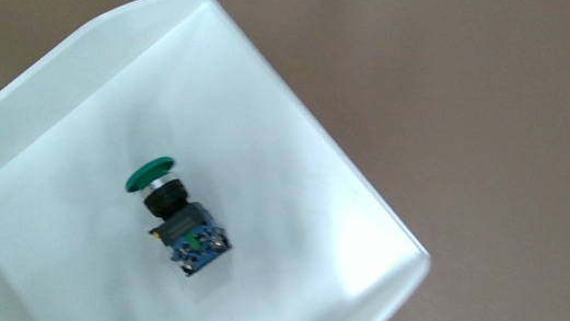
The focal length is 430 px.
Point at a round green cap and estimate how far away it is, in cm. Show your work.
Pixel: (156, 168)
Edge pixels: (126, 189), (171, 158)
Apparent size = sqrt((171 - 126)^2 + (189 - 158)^2) = 55 px
Actual size ≈ 3.7 cm
Distance from the camera = focal length * actual size / apparent size = 430 * 3.7 / 55 = 28.9 cm
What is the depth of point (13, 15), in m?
0.41
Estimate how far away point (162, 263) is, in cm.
31.7
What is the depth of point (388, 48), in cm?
37.5
